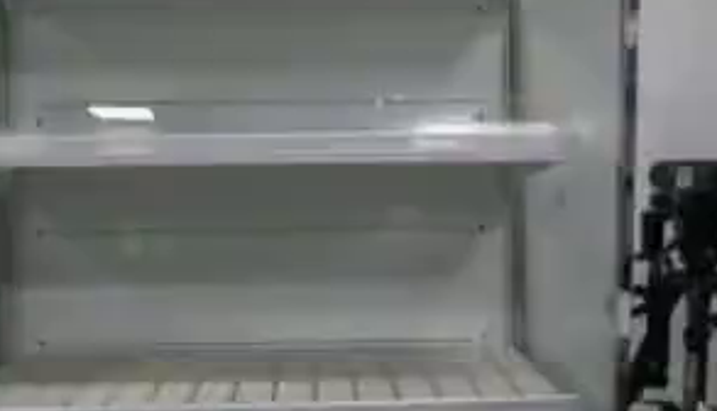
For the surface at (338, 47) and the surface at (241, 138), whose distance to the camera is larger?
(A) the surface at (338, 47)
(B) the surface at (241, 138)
A
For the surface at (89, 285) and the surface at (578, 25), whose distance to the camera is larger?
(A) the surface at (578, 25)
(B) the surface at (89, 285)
B
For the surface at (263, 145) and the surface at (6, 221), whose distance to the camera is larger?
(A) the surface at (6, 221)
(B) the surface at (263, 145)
A
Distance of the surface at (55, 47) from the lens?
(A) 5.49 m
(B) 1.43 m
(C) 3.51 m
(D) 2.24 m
B
